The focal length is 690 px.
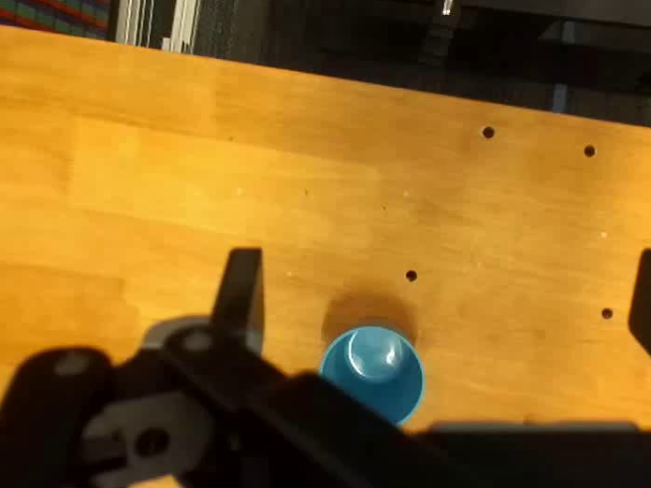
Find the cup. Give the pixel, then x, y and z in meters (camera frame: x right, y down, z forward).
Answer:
(380,368), at (0.045, 0.102, 0.565)

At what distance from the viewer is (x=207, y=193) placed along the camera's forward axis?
1.909 ft

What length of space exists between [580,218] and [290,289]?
0.786 feet

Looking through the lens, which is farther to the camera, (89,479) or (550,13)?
(550,13)

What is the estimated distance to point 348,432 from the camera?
0.086 metres

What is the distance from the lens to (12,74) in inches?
23.74

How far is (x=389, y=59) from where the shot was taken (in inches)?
49.49

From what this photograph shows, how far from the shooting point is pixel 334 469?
8.0 cm

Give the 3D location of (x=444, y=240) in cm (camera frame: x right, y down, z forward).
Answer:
(9.6, -0.3, 55.2)

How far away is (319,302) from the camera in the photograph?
1.874ft

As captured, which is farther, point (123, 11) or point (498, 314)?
point (123, 11)

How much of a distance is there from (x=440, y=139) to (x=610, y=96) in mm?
813

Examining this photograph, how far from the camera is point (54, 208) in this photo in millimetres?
605

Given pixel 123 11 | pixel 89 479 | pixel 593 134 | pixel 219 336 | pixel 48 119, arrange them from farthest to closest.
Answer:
pixel 123 11, pixel 48 119, pixel 593 134, pixel 219 336, pixel 89 479

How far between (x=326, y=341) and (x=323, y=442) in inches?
19.39

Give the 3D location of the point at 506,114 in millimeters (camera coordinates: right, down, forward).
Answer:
(144, -103, 542)

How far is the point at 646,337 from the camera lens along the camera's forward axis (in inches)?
6.08

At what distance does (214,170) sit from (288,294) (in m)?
0.122
